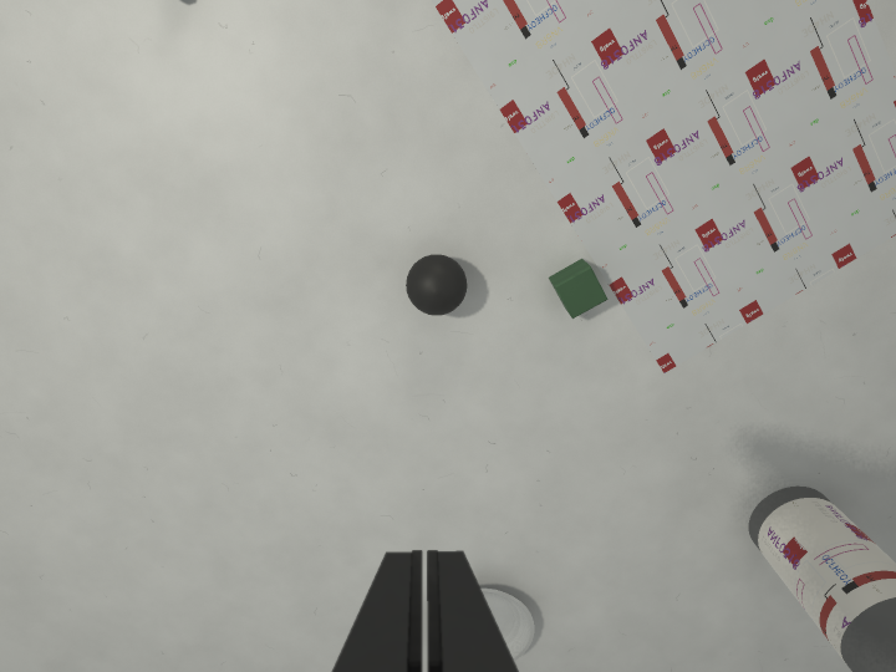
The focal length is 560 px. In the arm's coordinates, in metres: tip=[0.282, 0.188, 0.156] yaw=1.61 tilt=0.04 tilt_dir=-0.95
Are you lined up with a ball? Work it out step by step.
Ball: pixel (436, 285)
Spot straight below the gripper: (437, 278)
Error right in the image ~ -0.001 m
Error up in the image ~ -0.005 m
Image right, in the arm's axes = (cos(yaw), sin(yaw)) = (cos(1.61), sin(1.61)) = (-0.039, 0.999)
Image up, in the arm's axes = (-sin(yaw), cos(yaw)) = (-0.999, -0.039)
Move = error right * image right + error up * image up = -0.001 * (-0.039, 0.999) + (-0.005) * (-0.999, -0.039) = (0.005, -0.001) m
Goal = tip + move = (0.282, 0.188) + (0.005, -0.001) = (0.287, 0.187) m
Distance to move = sqrt(0.005**2 + (-0.001)**2) = 0.005 m
Lined up (within 0.02 m)? 0.005 < 0.02, so yes
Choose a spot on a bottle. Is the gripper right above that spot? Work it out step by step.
Bottle: pixel (831, 574)
Spot straight below the gripper: (437, 278)
Error right in the image ~ 0.260 m
Error up in the image ~ -0.187 m
Image right, in the arm's axes = (cos(yaw), sin(yaw)) = (cos(1.61), sin(1.61)) = (-0.039, 0.999)
Image up, in the arm's axes = (-sin(yaw), cos(yaw)) = (-0.999, -0.039)
Move = error right * image right + error up * image up = 0.260 * (-0.039, 0.999) + (-0.187) * (-0.999, -0.039) = (0.177, 0.267) m
Goal = tip + move = (0.282, 0.188) + (0.177, 0.267) = (0.459, 0.455) m
Distance to move = sqrt(0.177**2 + 0.267**2) = 0.320 m
Lined up (within 0.02 m)? 0.320 >= 0.02, so no
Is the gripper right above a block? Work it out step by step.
Block: pixel (578, 288)
Spot straight below the gripper: (437, 278)
Error right in the image ~ 0.090 m
Error up in the image ~ -0.010 m
Image right, in the arm's axes = (cos(yaw), sin(yaw)) = (cos(1.61), sin(1.61)) = (-0.039, 0.999)
Image up, in the arm's axes = (-sin(yaw), cos(yaw)) = (-0.999, -0.039)
Move = error right * image right + error up * image up = 0.090 * (-0.039, 0.999) + (-0.010) * (-0.999, -0.039) = (0.006, 0.090) m
Goal = tip + move = (0.282, 0.188) + (0.006, 0.090) = (0.288, 0.278) m
Distance to move = sqrt(0.006**2 + 0.090**2) = 0.090 m
Lined up (within 0.02 m)? 0.090 >= 0.02, so no
